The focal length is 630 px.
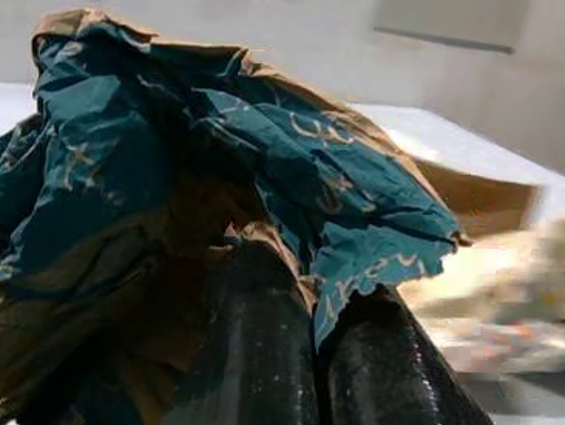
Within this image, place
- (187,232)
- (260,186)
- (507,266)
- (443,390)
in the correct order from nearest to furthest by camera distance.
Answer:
1. (443,390)
2. (260,186)
3. (187,232)
4. (507,266)

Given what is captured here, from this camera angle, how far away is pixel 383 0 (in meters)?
0.975

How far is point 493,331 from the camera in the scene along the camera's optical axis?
306mm

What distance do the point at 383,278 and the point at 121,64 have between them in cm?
6.3

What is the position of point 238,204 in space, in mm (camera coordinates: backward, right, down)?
(-114, -8, -1)

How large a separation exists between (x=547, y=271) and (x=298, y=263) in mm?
267

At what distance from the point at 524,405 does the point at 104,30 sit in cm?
31.3

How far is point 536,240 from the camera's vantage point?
0.332 meters

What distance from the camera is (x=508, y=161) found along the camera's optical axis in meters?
0.834

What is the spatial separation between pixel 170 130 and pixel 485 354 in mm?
238

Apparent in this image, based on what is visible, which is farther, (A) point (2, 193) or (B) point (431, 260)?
(A) point (2, 193)

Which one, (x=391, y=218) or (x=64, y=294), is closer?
(x=391, y=218)

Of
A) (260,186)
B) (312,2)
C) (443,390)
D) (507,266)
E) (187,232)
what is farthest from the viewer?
(312,2)

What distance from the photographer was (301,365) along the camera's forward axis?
6.5 centimetres

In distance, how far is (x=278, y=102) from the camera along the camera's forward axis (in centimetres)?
10.1

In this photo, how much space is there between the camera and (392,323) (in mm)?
72

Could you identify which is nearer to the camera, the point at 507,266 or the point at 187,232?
the point at 187,232

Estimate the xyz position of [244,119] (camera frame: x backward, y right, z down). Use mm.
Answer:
(-98, -6, -14)

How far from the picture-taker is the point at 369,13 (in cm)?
97.3

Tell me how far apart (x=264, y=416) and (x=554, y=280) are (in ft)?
0.991

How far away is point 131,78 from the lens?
0.354ft

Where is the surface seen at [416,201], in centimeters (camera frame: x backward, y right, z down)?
(-8.1, 1.7, -0.1)

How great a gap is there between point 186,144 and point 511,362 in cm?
24.4
